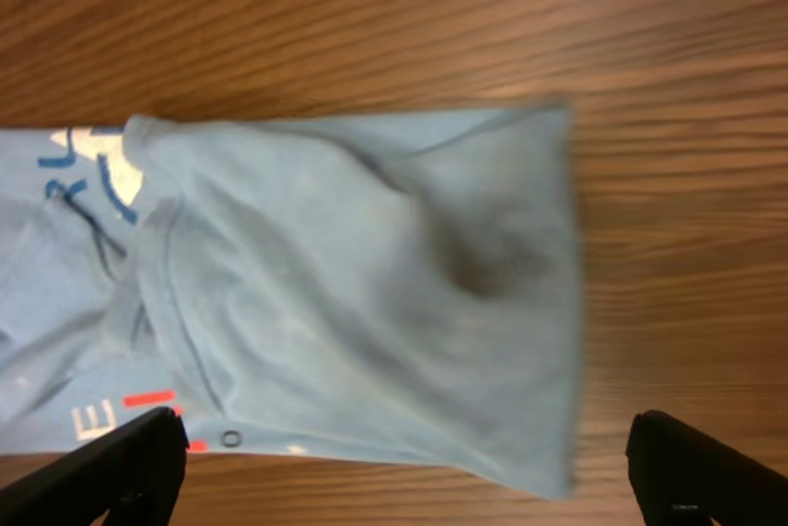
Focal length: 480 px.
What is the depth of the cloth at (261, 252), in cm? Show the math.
Actual size ≈ 19.0 cm
Opposite edges: (261, 123), (261, 452)
Apparent size = 452 - 123 = 329 px
Depth = focal length · actual size / apparent size = 480 · 19.0 / 329 = 27.7 cm
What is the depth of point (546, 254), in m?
0.222
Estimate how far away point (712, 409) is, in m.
0.220
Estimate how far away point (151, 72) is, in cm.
24.8
